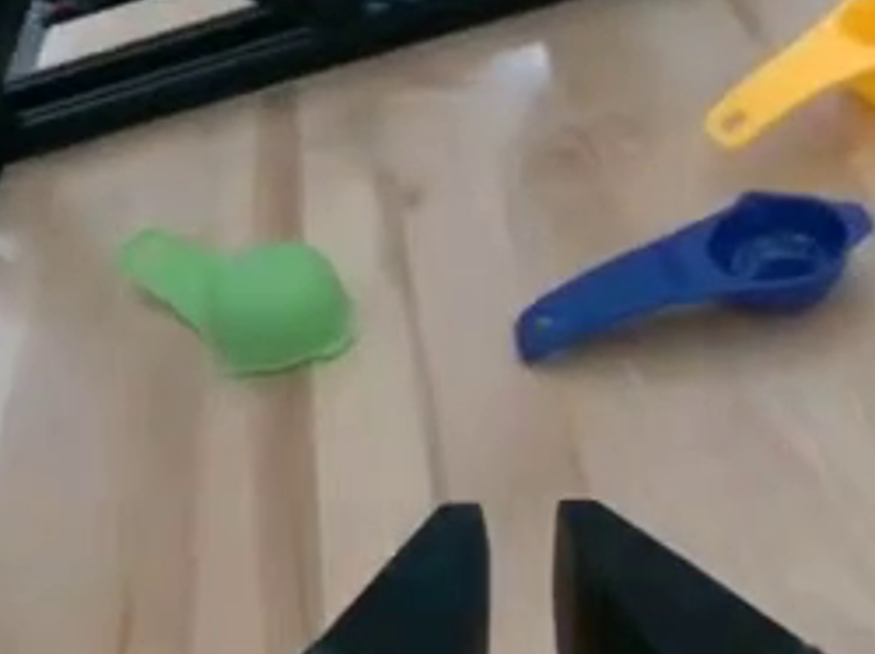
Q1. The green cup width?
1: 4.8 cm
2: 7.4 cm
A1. 1

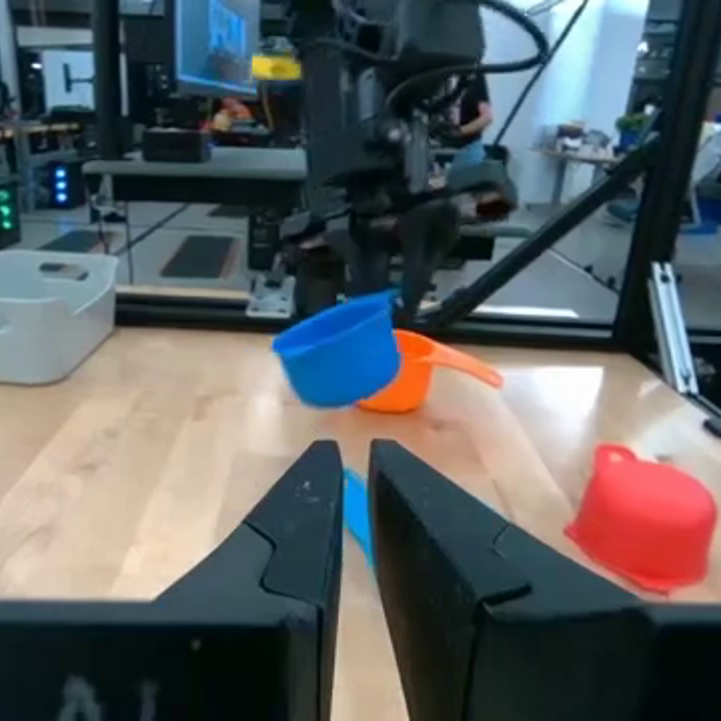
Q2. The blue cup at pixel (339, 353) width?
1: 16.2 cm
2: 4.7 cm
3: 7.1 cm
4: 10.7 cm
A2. 3

